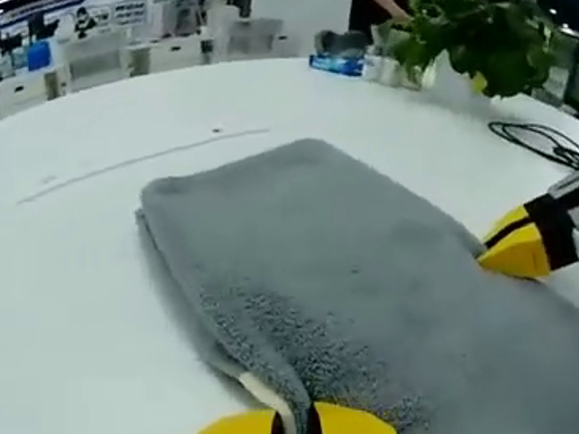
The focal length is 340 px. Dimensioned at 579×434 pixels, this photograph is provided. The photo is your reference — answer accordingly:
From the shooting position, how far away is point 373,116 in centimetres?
47.4

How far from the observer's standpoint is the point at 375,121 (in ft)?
1.486

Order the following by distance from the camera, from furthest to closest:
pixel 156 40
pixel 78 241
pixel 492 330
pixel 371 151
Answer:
1. pixel 156 40
2. pixel 371 151
3. pixel 78 241
4. pixel 492 330

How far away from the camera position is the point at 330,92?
59.7cm

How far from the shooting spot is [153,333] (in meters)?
0.148

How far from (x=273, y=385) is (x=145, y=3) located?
23.599 feet

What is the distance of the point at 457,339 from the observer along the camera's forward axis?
132 millimetres

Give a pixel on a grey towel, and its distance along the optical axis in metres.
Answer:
(400,314), 0.144 metres

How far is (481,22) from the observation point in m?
0.476

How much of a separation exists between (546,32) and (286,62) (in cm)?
70.3

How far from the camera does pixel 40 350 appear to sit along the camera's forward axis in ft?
0.425

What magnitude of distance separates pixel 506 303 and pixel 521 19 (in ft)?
2.006

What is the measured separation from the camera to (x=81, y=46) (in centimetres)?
189.7

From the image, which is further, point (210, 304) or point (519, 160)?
point (519, 160)

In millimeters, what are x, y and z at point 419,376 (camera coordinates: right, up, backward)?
(52, -63, -117)

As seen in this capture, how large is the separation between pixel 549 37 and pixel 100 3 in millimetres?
6878

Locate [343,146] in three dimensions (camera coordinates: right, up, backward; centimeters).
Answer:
(5.7, 7.7, -35.8)

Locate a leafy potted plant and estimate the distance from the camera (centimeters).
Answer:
(487, 29), 47.5 centimeters

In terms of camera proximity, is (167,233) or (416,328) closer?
(416,328)
